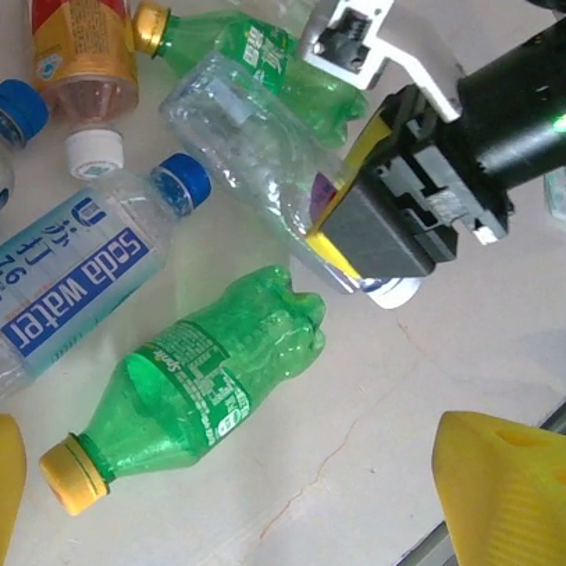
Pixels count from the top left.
Placing cropped thumbnails of the green labelled bottle at (316, 96) and the cap at (71, 474) side by side in their original left-to-right order, which would be at the left end, the green labelled bottle at (316, 96) or the cap at (71, 474)?
=> The cap.
Suppose you tipped the photo onto its side so its top edge faced right. Which of the cap at (71, 474) or the green labelled bottle at (316, 96) would sit nearer the right edge?
=> The green labelled bottle.
As the camera sees it, on which side, left or right, is the green labelled bottle at (316, 96) free to be touched without a sideways swipe also catching the cap at (71, 474)?
=> Right.
If the photo is trimmed a little at a time from the top, which of the green labelled bottle at (316, 96) or the cap at (71, 474) gets cut off first?
=> The green labelled bottle.
